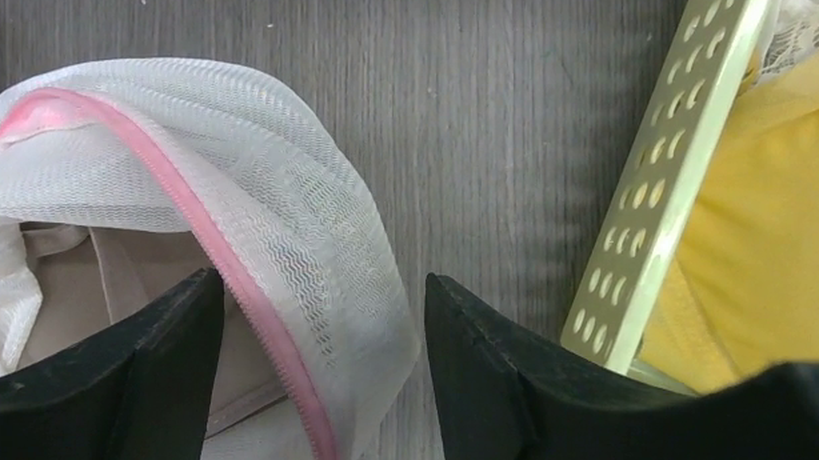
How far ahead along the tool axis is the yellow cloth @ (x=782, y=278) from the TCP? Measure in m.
approximately 0.012 m
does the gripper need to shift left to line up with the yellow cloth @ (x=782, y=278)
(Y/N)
N
